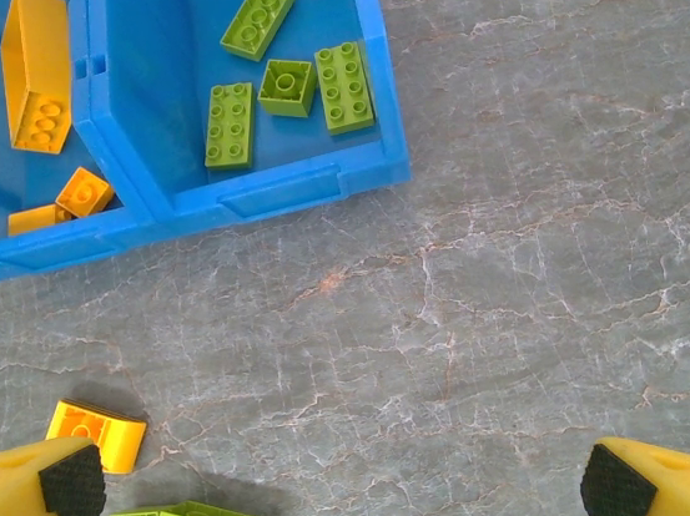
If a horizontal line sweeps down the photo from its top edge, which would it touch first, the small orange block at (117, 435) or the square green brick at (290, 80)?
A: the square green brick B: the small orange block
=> A
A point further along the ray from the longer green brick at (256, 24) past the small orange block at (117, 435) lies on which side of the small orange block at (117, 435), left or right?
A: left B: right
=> A
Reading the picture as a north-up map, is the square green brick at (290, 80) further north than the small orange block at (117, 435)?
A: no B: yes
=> B
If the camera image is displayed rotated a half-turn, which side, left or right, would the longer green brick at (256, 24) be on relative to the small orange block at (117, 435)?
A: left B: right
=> A
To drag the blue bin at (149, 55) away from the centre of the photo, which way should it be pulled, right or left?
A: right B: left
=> B
